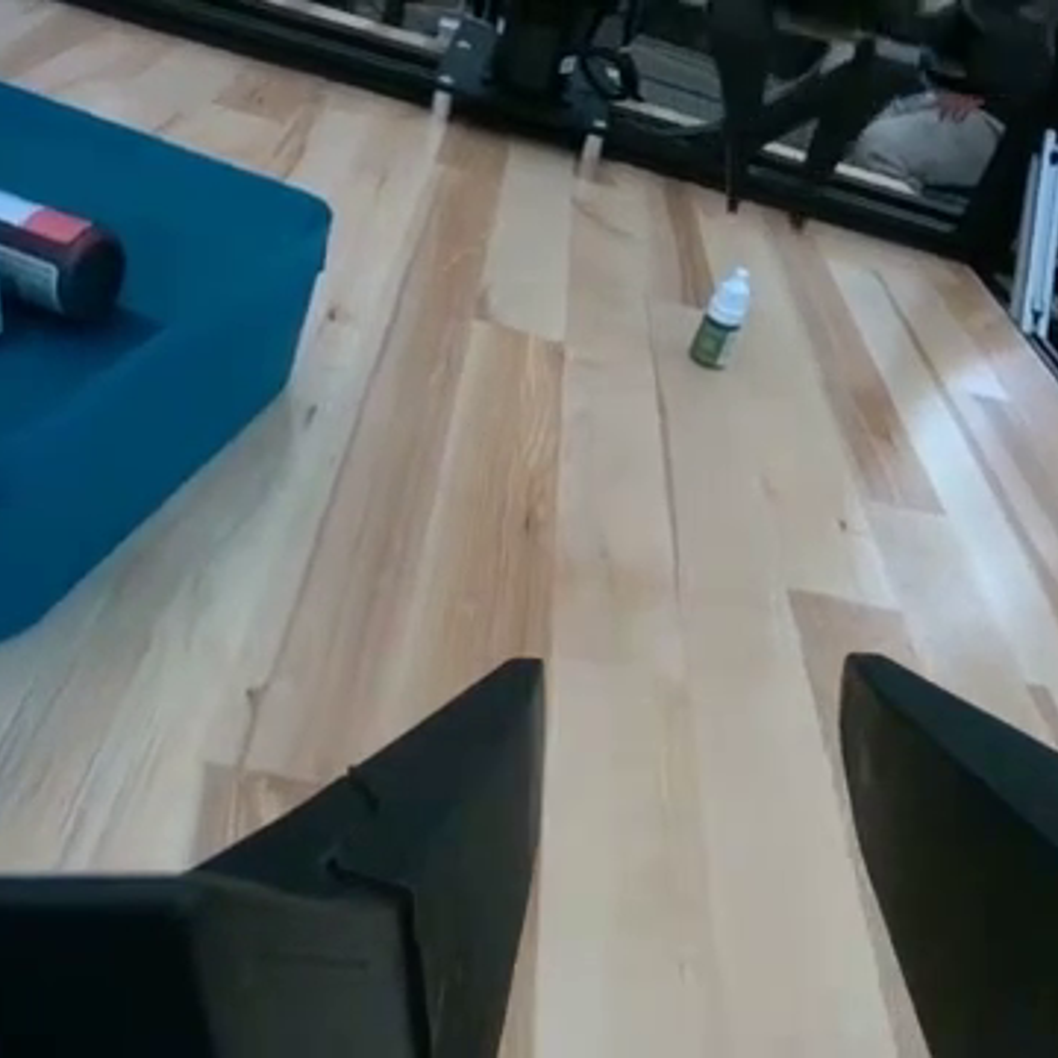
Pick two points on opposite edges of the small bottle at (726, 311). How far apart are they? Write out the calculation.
True size ≈ 4.9 cm
Endpoints: (703, 365), (745, 271)
Size in the image = √((745 − 703)² + (365 − 271)²) = 103 px
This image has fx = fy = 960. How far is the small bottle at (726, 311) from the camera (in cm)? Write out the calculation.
Distance from the camera = focal length × true size / size in the image = 960 × 4.9 / 103 = 45.7 cm
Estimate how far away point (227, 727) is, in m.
0.240
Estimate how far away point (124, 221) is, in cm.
34.4
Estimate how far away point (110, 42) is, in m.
0.590
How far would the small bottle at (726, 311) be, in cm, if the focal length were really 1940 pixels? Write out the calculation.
Distance from the camera = focal length × true size / size in the image = 1940 × 4.9 / 103 = 92.3 cm
